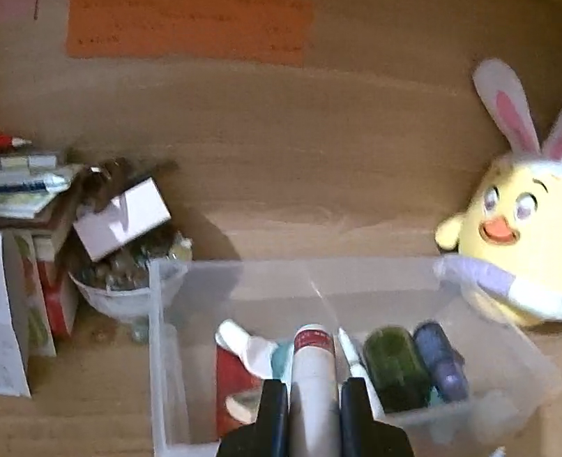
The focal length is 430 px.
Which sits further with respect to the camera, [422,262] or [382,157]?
[382,157]

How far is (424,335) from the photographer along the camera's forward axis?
0.306 metres

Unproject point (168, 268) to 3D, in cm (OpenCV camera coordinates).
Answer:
(-8.1, 2.8, 30.0)

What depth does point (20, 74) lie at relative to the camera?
0.305m

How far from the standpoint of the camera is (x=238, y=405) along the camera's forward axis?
236 mm

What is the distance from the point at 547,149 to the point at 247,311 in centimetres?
34.6

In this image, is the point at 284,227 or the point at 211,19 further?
the point at 284,227

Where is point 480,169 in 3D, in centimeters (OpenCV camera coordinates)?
(23.1, -7.5, 46.3)

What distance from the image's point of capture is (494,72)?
1.260 feet

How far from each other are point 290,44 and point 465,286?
26.2 centimetres

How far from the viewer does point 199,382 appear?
0.299 meters

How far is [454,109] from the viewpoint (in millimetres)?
420

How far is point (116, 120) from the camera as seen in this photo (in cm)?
35.0

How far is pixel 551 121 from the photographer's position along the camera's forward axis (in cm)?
44.0

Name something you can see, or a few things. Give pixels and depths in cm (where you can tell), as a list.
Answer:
- bowl [121,300]: 30.9 cm
- clear plastic bin [167,364]
- red cap [314,338]: 14.3 cm

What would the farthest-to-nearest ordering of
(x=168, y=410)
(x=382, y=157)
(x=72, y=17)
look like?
(x=382, y=157) > (x=72, y=17) > (x=168, y=410)

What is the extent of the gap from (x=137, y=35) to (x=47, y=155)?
4.80 inches

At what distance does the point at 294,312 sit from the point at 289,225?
11.7 centimetres
